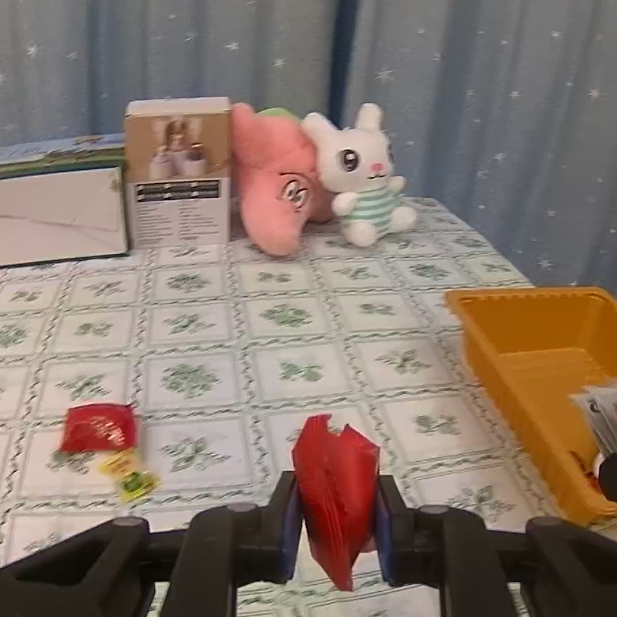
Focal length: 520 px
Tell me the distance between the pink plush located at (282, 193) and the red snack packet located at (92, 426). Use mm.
Straight line: 414 mm.
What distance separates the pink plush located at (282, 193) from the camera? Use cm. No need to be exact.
The depth is 66 cm.
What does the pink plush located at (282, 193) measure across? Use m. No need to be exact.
roughly 0.11 m
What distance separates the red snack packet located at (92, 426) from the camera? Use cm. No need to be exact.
Around 36 cm.
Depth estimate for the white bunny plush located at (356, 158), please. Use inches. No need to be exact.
It's about 25 in away.
